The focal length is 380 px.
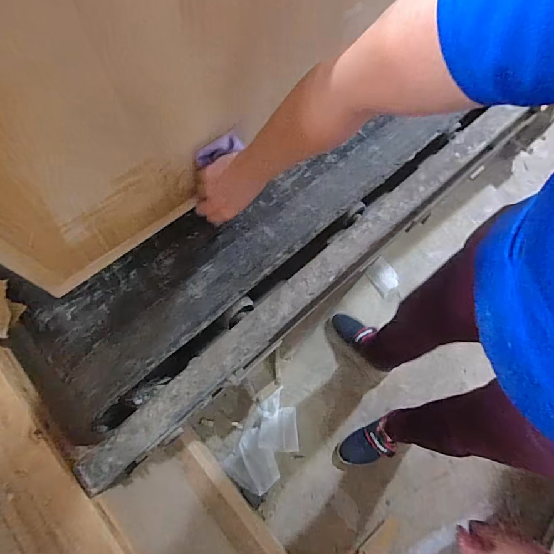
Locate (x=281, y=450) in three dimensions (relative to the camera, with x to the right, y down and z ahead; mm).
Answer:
(14, 513, 1133)

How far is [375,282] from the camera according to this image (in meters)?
1.33

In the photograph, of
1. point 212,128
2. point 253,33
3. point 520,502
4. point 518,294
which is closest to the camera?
point 518,294

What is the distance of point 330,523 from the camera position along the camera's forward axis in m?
1.06

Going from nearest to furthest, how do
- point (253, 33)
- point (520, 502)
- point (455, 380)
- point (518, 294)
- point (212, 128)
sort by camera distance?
point (518, 294)
point (253, 33)
point (212, 128)
point (520, 502)
point (455, 380)

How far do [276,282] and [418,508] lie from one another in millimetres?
841

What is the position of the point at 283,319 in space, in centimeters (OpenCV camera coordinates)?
(1.0, 6.3, 57.3)

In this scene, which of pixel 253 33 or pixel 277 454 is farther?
pixel 277 454

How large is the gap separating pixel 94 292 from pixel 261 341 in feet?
0.85

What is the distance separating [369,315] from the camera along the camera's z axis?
130.0 centimetres

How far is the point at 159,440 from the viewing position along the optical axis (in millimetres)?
528

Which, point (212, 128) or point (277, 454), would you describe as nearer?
point (212, 128)

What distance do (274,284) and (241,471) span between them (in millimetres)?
691

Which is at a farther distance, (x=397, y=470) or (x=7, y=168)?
(x=397, y=470)

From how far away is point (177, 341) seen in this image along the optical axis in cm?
55.0

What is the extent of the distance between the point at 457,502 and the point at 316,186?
1.00 meters

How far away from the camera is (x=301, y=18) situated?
0.49 m

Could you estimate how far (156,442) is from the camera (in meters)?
0.53

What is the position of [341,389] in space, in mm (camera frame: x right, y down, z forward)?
(203, 355, 1208)

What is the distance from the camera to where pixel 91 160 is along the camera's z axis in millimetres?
436

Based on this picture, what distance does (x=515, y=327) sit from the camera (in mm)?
371

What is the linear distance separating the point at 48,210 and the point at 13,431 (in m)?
0.29

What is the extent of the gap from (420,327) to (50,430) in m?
0.70
